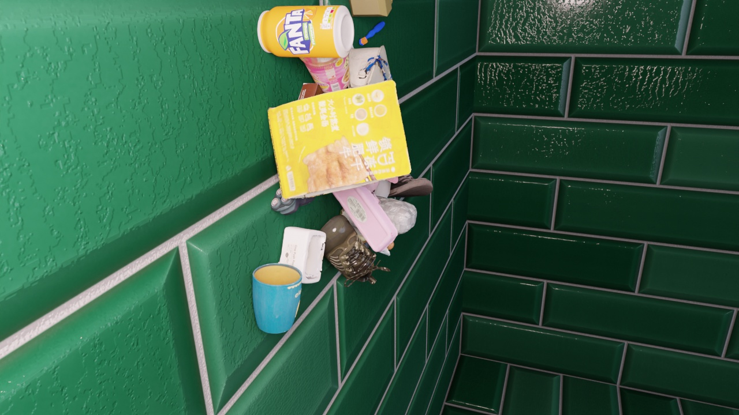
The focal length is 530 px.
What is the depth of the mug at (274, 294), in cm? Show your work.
Edges: (277, 263), (277, 333)
True size parallel to the image plane ≈ 12.6 cm
Size in pixels = 333 - 263 = 70 px
Distance = focal length × true size / size in pixels = 530 × 12.6 / 70 = 95.4 cm
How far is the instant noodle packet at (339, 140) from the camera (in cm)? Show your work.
Edges: (274, 155), (404, 129)
True size parallel to the image plane ≈ 22.7 cm
Size in pixels = √((404 - 274)² + (155 - 129)²) = 133 px
Distance = focal length × true size / size in pixels = 530 × 22.7 / 133 = 90.5 cm
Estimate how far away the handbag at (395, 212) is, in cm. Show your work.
Edges: (341, 211), (390, 253)
True size parallel to the image plane ≈ 15.8 cm
Size in pixels = √((390 - 341)² + (253 - 211)²) = 65 px
Distance = focal length × true size / size in pixels = 530 × 15.8 / 65 = 128.8 cm
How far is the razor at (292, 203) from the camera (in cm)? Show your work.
Edges: (276, 191), (313, 200)
True size parallel to the image plane ≈ 7.2 cm
Size in pixels = √((313 - 276)² + (200 - 191)²) = 38 px
Distance = focal length × true size / size in pixels = 530 × 7.2 / 38 = 100.4 cm
